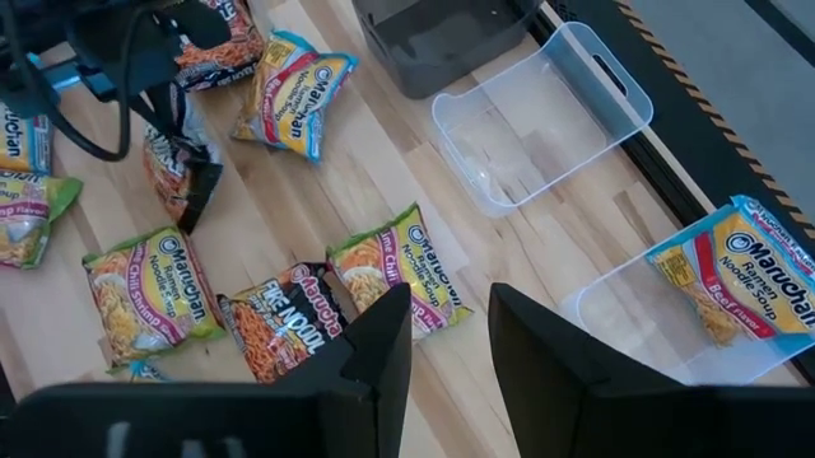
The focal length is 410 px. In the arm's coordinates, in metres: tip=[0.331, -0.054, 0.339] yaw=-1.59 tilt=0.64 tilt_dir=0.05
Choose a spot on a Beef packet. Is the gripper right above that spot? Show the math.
Beef packet: pixel (282, 317)
Spot straight below the gripper: (443, 339)
Gap right in the image ≈ -0.156 m
Gap up in the image ≈ 0.020 m
Image right, in the arm's axes = (cos(yaw), sin(yaw)) = (cos(-1.59), sin(-1.59)) = (-0.019, -1.000)
Image up, in the arm's axes = (-sin(yaw), cos(yaw)) = (1.000, -0.019)
Move = gap right × image right + gap up × image up = -0.156 × (-0.019, -1.000) + 0.020 × (1.000, -0.019) = (0.023, 0.156) m
New position = tip + move = (0.331, -0.054) + (0.023, 0.156) = (0.354, 0.102) m
Distance to move = √(0.023² + 0.156²) = 0.158 m
Lined up (within 0.02 m)? 0.158 ≥ 0.02, so no
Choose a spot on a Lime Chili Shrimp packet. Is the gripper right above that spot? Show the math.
Lime Chili Shrimp packet: pixel (734, 261)
Spot straight below the gripper: (443, 339)
Gap right in the image ≈ 0.269 m
Gap up in the image ≈ 0.067 m
Image right, in the arm's axes = (cos(yaw), sin(yaw)) = (cos(-1.59), sin(-1.59)) = (-0.019, -1.000)
Image up, in the arm's axes = (-sin(yaw), cos(yaw)) = (1.000, -0.019)
Move = gap right × image right + gap up × image up = 0.269 × (-0.019, -1.000) + 0.067 × (1.000, -0.019) = (0.062, -0.270) m
New position = tip + move = (0.331, -0.054) + (0.062, -0.270) = (0.393, -0.324) m
Distance to move = √(0.062² + (-0.270)²) = 0.277 m
Lined up (within 0.02 m)? 0.277 ≥ 0.02, so no
